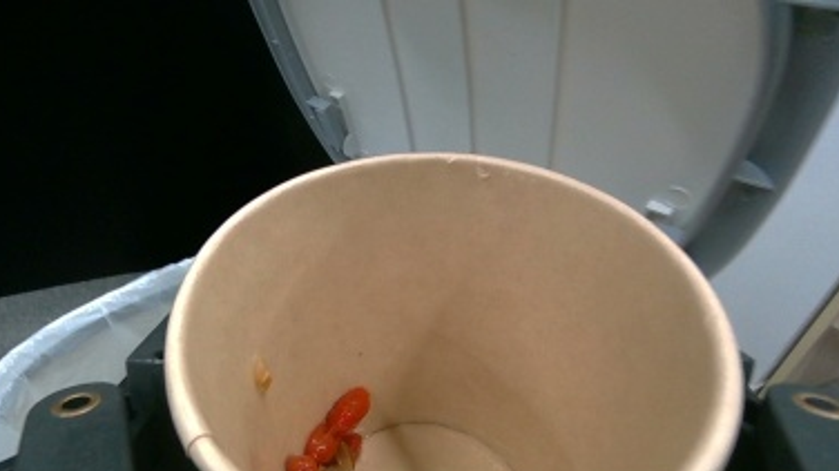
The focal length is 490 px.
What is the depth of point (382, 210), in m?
0.12
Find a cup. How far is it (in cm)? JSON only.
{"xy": [458, 335], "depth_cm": 14.5}
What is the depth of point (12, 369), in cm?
17.0
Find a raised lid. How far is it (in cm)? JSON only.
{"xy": [567, 90], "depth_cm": 14.6}
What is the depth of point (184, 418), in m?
0.06
